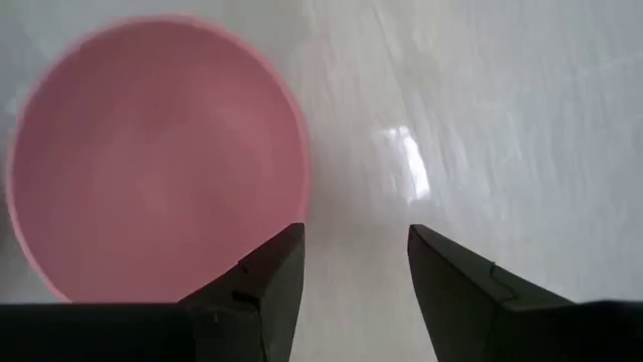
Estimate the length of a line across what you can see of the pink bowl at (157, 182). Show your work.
Physical size ≈ 15.6 cm
Opposite edges: (21, 243), (276, 76)
Size in the image = √((276 - 21)² + (243 - 76)²) = 305 px
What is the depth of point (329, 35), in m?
0.24
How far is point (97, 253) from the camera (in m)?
0.19
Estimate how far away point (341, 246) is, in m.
0.24
